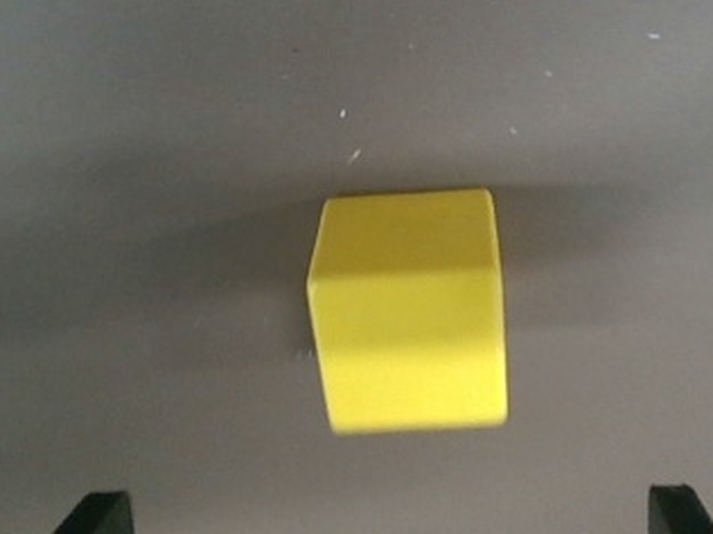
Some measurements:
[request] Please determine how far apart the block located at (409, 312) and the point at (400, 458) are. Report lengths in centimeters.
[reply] 10.4 cm
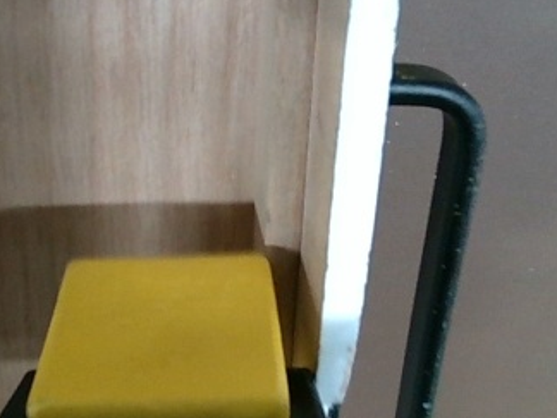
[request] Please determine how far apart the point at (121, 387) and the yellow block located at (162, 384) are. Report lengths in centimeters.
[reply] 0.9 cm
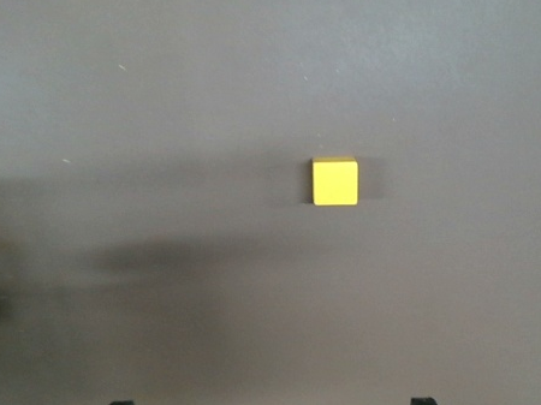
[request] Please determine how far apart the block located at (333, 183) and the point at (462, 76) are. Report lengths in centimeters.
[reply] 19.7 cm
